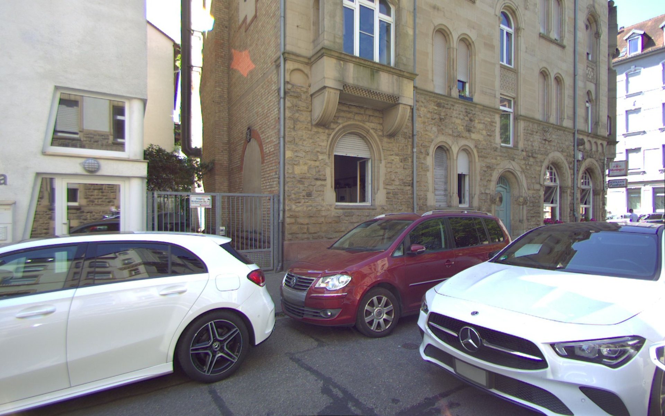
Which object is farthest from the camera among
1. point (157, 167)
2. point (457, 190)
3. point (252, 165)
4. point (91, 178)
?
point (457, 190)

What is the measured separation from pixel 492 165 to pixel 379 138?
5.70 metres

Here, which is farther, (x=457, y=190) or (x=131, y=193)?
(x=457, y=190)

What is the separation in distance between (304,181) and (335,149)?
4.85 ft

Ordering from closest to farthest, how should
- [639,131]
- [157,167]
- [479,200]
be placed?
1. [157,167]
2. [479,200]
3. [639,131]

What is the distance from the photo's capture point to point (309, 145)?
9.06m

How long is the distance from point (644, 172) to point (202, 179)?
125 feet

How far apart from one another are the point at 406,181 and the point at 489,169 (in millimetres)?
4430

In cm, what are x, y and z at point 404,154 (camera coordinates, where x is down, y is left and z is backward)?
(-172, -223, -1090)

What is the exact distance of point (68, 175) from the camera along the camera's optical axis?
21.1 ft

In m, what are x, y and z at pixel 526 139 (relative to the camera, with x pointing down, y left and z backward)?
(-2.93, -8.17, -14.57)

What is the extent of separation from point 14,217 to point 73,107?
4466 millimetres

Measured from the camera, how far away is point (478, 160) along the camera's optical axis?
12869mm

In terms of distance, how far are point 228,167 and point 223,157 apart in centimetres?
50

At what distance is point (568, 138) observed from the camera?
16513 mm

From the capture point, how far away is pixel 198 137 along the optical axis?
15.3 metres

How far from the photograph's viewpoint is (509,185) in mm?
14493

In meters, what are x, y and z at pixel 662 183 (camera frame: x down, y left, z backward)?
(-2.36, -29.30, -30.53)

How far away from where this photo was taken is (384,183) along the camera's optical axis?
34.3 feet

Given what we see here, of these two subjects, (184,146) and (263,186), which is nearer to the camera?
(263,186)

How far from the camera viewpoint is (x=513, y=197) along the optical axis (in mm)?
14409

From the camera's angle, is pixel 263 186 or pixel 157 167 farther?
pixel 157 167

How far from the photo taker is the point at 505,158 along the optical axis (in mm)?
13818
